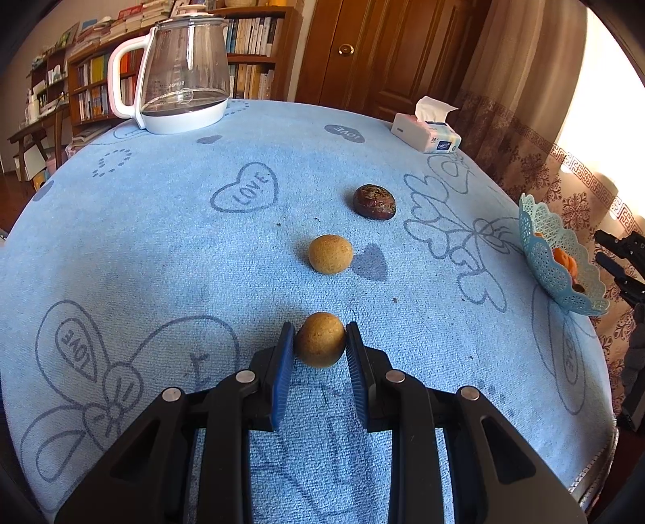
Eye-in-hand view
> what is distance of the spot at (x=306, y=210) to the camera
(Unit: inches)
8.2
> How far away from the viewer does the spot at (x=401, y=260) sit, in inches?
7.6
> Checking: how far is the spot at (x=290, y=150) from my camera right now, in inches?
10.8
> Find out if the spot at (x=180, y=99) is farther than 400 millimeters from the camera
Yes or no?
no
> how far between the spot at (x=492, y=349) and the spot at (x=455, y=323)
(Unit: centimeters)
4.1
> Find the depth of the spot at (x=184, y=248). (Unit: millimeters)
154
